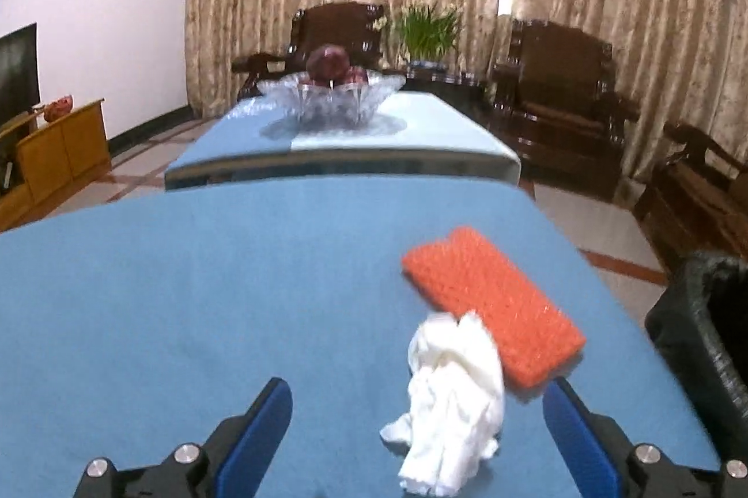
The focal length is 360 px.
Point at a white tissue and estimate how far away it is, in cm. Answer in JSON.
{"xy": [450, 428], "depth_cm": 13.0}
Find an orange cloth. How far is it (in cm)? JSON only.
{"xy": [463, 274], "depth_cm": 23.2}
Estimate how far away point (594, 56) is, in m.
1.81
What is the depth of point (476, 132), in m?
0.63
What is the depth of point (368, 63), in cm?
214.5
